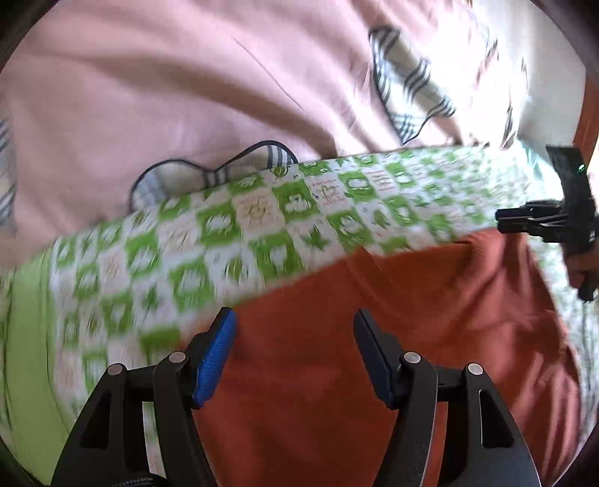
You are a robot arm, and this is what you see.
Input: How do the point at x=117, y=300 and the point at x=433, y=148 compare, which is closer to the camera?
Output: the point at x=117, y=300
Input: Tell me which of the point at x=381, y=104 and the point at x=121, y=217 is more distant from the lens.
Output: the point at x=381, y=104
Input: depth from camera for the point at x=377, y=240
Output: about 226 mm
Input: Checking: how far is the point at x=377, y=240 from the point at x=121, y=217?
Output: about 274 mm
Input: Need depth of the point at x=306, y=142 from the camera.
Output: about 257 mm
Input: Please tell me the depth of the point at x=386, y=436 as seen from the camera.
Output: about 119 mm
